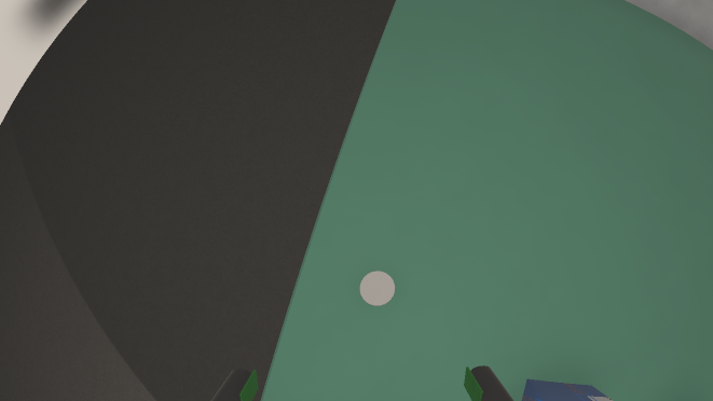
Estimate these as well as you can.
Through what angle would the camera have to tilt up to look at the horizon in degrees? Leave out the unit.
67

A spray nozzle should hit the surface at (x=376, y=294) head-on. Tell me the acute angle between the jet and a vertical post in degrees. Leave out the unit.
0

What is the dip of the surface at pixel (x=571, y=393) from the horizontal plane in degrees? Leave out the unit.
77

